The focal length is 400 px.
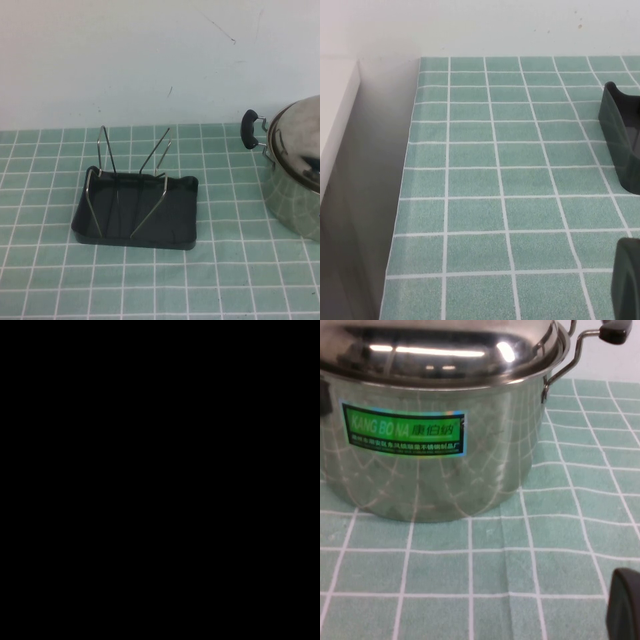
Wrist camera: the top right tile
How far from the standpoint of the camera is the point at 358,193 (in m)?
0.696

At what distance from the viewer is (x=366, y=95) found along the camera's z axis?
0.586m

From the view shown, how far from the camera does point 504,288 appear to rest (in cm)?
28.5

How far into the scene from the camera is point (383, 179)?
26.82 inches

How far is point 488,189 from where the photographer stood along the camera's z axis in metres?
0.361

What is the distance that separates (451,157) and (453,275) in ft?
0.441

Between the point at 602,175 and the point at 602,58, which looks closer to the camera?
the point at 602,175

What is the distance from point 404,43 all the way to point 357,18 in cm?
6.4

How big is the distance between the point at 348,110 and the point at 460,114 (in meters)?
0.148

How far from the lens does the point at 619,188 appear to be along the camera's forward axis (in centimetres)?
36.7

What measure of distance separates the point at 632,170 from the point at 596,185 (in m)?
0.037

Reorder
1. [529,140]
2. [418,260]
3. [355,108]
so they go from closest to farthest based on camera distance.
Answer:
[418,260], [529,140], [355,108]

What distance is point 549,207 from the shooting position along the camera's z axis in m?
0.347

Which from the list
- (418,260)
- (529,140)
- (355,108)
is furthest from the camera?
(355,108)

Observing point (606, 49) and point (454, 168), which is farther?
point (606, 49)

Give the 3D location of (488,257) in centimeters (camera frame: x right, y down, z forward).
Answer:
(0.6, 7.4, 30.4)

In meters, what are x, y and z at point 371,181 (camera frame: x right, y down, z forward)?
(-0.182, 0.035, 0.681)

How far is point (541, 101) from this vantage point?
481mm

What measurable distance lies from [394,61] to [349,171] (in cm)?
21.0

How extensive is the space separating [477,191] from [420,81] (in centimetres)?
20.7

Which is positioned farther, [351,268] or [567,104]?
[351,268]

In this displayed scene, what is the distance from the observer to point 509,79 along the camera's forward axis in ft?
1.708

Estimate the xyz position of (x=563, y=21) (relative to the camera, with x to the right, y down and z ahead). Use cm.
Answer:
(11.1, -18.4, 53.9)
